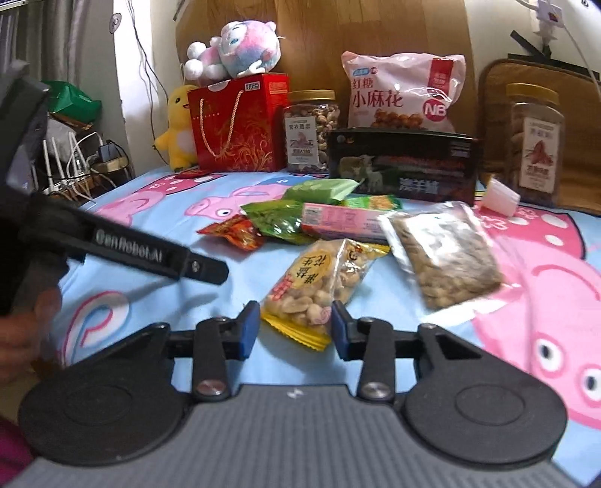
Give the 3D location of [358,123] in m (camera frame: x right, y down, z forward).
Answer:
(0.123, -0.216, 0.478)

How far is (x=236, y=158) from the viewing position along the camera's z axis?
567 mm

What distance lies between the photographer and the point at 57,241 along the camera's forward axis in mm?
85

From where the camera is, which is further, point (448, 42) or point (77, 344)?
point (448, 42)

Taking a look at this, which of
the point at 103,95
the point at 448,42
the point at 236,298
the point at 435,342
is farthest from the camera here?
the point at 103,95

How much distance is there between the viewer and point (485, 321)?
0.14 m

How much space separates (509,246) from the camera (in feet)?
0.67

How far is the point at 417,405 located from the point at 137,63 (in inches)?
40.65

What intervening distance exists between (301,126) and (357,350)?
0.45 m

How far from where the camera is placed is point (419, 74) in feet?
1.31

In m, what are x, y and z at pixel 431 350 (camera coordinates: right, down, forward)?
(0.040, 0.032, 0.069)

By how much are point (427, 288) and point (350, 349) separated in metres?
0.10

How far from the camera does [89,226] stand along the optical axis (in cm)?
9.6

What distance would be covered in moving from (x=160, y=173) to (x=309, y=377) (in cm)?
67.3

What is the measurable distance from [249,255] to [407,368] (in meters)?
0.17

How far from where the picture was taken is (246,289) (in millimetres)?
206

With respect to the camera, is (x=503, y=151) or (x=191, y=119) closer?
(x=503, y=151)

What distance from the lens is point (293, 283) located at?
0.16 m

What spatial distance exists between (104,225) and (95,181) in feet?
2.69

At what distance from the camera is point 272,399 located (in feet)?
0.17

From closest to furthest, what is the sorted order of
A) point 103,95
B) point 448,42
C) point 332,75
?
point 448,42
point 332,75
point 103,95

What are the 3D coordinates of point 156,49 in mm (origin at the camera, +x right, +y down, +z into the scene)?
(-457, -642, 696)

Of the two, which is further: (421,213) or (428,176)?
(428,176)
